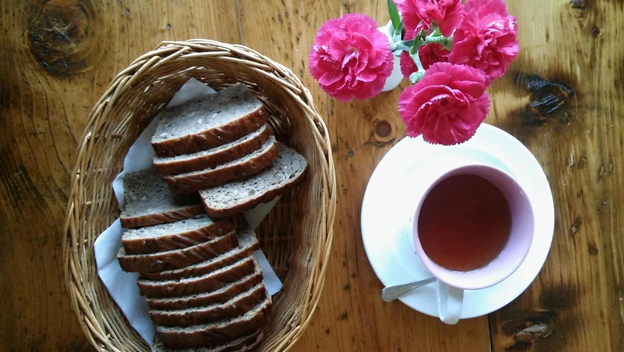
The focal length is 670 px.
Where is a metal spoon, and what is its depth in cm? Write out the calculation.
Position in the image: (402, 289)
Endpoints: (381, 296), (435, 278)
Apparent size = sqrt((435 - 381)**2 + (296 - 278)**2) = 57 px
Actual size ~ 4.4 cm
Depth = focal length * actual size / apparent size = 670 * 4.4 / 57 = 51.7 cm
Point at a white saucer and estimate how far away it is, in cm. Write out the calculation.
Position in the image: (393, 221)
Endpoints: (363, 236), (550, 198)
Apparent size = sqrt((550 - 363)**2 + (236 - 198)**2) = 191 px
Actual size ~ 14.9 cm
Depth = focal length * actual size / apparent size = 670 * 14.9 / 191 = 52.3 cm
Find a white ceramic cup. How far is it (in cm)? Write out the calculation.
Position in the image: (509, 251)
Endpoints: (456, 322), (478, 159)
Apparent size = sqrt((478 - 456)**2 + (322 - 159)**2) = 164 px
Actual size ~ 11.9 cm
Depth = focal length * actual size / apparent size = 670 * 11.9 / 164 = 48.6 cm
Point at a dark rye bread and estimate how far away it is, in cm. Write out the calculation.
Position in the image: (213, 155)
Endpoints: (156, 171), (271, 135)
Apparent size = sqrt((271 - 156)**2 + (171 - 135)**2) = 121 px
Actual size ~ 9.2 cm
Depth = focal length * actual size / apparent size = 670 * 9.2 / 121 = 50.9 cm
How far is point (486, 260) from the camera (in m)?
0.498
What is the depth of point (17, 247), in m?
0.554
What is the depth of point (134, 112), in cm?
53.6
